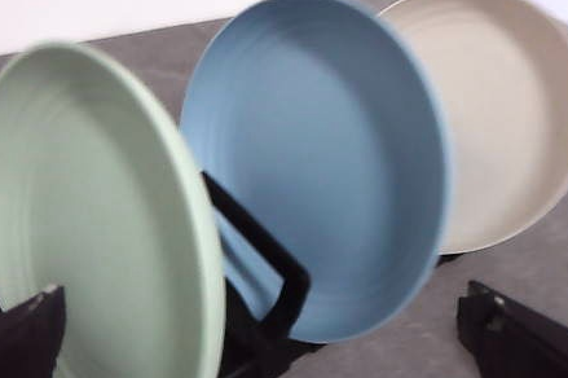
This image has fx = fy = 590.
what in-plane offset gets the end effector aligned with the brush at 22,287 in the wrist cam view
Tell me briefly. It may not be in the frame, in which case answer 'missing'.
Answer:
missing
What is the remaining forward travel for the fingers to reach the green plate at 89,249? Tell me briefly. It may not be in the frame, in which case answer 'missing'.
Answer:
Looks like 14.5 cm.
